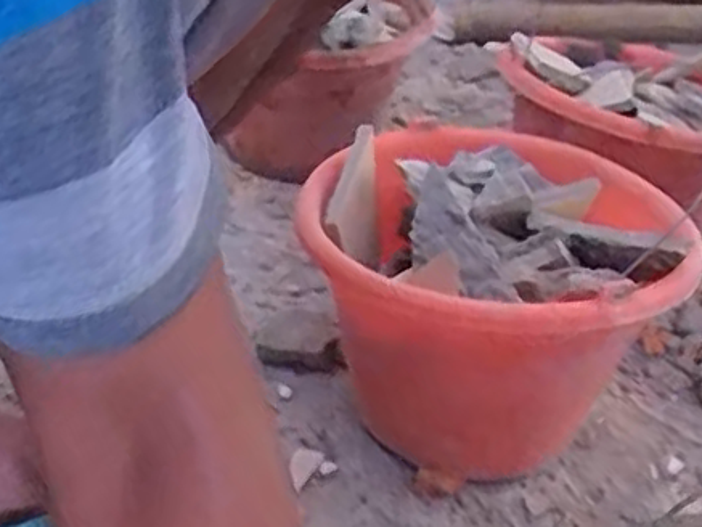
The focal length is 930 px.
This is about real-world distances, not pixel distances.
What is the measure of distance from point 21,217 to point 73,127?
0.090 ft

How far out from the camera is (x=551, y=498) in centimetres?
60.2

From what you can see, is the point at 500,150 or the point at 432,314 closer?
the point at 432,314

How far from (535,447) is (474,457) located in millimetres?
47

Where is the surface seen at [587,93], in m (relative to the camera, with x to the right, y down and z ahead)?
(0.181, -0.130, 0.701)

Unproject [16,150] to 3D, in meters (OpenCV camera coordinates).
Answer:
(-0.082, -0.028, 0.233)

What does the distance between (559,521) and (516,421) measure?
7.3 centimetres

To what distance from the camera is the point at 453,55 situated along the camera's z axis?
107.9 cm

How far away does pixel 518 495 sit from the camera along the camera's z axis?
0.603 m

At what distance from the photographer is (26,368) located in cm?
29.7

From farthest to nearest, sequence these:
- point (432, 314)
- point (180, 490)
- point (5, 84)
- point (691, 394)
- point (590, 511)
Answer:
1. point (691, 394)
2. point (590, 511)
3. point (432, 314)
4. point (180, 490)
5. point (5, 84)

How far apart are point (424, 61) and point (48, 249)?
872 mm

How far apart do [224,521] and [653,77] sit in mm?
585

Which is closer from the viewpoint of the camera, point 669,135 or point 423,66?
point 669,135

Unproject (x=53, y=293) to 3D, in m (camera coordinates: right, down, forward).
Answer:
(-0.080, 0.008, 0.255)

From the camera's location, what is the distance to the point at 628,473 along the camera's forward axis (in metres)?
0.629

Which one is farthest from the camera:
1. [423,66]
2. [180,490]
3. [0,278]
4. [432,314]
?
[423,66]

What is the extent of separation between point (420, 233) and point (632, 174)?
178 mm

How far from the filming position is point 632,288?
49.1cm

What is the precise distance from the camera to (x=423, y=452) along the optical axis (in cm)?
59.7

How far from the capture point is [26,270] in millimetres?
251

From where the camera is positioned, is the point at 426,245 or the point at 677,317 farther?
the point at 677,317

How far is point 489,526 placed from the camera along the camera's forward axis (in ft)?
1.908
